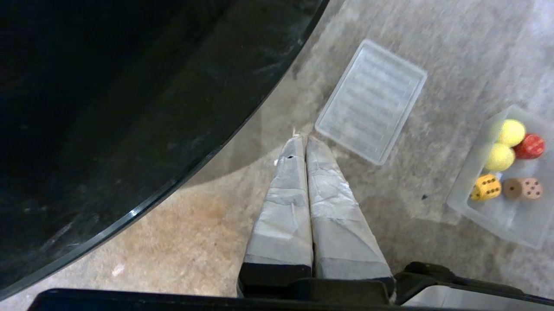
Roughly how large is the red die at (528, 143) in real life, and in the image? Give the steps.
Real size ≈ 5.9 cm
Edge pixels: (528, 133), (528, 159)
Apparent size = 159 - 133 = 26 px
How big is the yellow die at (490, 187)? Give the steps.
Real size ≈ 5.8 cm
Edge pixels: (473, 187), (500, 187)
Apparent size = 500 - 473 = 27 px
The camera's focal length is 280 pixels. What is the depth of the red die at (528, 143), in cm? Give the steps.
Distance = focal length · real size / apparent size = 280 · 5.9 / 26 = 63.5 cm
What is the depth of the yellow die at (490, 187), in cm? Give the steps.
Distance = focal length · real size / apparent size = 280 · 5.8 / 27 = 60.1 cm
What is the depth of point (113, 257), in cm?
58.5
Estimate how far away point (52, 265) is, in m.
0.18
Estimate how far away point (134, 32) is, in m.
0.21
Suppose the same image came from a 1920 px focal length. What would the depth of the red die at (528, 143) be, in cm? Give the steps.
Distance = focal length · real size / apparent size = 1920 · 5.9 / 26 = 435.7 cm
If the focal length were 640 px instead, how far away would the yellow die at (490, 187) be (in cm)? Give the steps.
Distance = focal length · real size / apparent size = 640 · 5.8 / 27 = 137.5 cm
